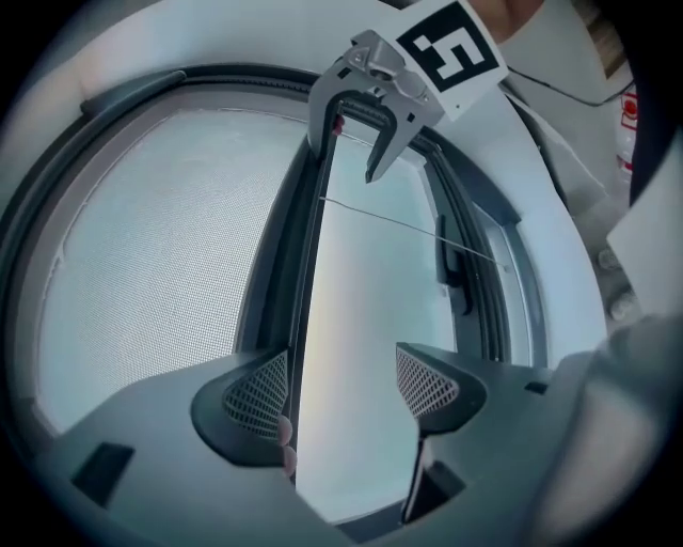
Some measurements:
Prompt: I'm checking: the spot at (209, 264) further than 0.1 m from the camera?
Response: yes

